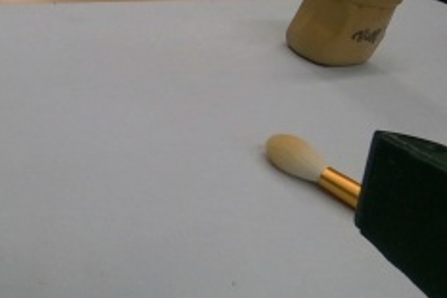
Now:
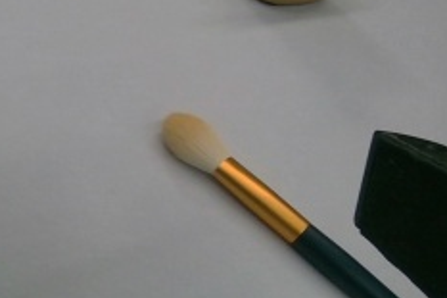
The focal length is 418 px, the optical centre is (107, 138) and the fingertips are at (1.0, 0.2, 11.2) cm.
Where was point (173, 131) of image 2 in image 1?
[279, 147]
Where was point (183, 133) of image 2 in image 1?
[288, 147]
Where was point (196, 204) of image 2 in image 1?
[307, 204]
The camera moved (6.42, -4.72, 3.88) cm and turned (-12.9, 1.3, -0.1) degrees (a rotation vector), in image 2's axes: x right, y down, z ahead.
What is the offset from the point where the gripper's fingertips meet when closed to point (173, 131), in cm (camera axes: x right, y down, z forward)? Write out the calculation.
Match in image 1: (279, 147)
Lens distortion: small
Without the rotation = (279, 147) rotated by (12.9, -1.3, 0.1) degrees = (271, 52)
Shift in x = 271 − 173 = 98 px
Pixels from centre = 271 − 107 = 164 px
Depth = (focal length × move right − pixels from centre × move ahead) / shift = (418 × 6.42 − 164 × 3.88) / 98 = (2683.56 − 636.32) / 98 = 2047.24 / 98 = 20.9 cm
Right of the camera = (x − centre x) × depth / focal length = (173 − 107) × 20.9 / 418 = 3.3 cm
Down from the camera = (y − centre y) × depth / focal length = (131 − 138) × 20.9 / 418 = -0.3 cm
From the fingertips = (right, down, depth) − fingertips = (3.3, -0.3, 20.9) − (1.0, 0.2, 11.2) = (2.3, -0.5, 9.7) cm
Between the fingers? no
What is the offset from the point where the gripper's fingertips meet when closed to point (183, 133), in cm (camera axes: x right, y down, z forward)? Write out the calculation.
Match in image 1: (288, 147)
Lens distortion: small
Without the rotation = (288, 147) rotated by (12.9, -1.3, 0.1) degrees = (280, 52)
Shift in x = 280 − 183 = 97 px
Pixels from centre = 280 − 107 = 173 px
Depth = (focal length × move right − pixels from centre × move ahead) / shift = (418 × 6.42 − 173 × 3.88) / 97 = (2683.56 − 671.24) / 97 = 2012.32 / 97 = 20.7 cm
Right of the camera = (x − centre x) × depth / focal length = (183 − 107) × 20.7 / 418 = 3.8 cm
Down from the camera = (y − centre y) × depth / focal length = (133 − 138) × 20.7 / 418 = -0.2 cm
From the fingertips = (right, down, depth) − fingertips = (3.8, -0.2, 20.7) − (1.0, 0.2, 11.2) = (2.8, -0.4, 9.5) cm
Between the fingers? no
